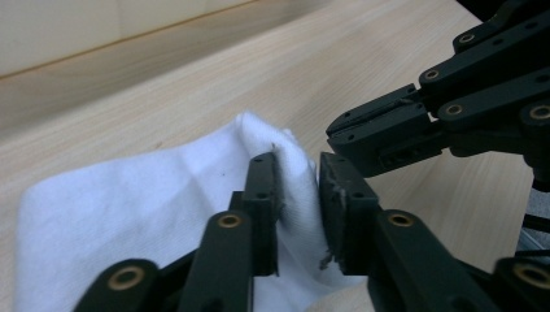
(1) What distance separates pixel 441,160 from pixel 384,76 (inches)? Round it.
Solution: About 3 inches.
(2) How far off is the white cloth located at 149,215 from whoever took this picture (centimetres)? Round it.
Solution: That's 11 centimetres.
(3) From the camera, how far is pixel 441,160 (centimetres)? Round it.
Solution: Somewhere near 20 centimetres.
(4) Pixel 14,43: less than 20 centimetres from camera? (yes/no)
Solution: yes
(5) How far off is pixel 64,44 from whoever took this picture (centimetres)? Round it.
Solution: Roughly 13 centimetres.
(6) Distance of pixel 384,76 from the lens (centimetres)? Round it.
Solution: Close to 23 centimetres.
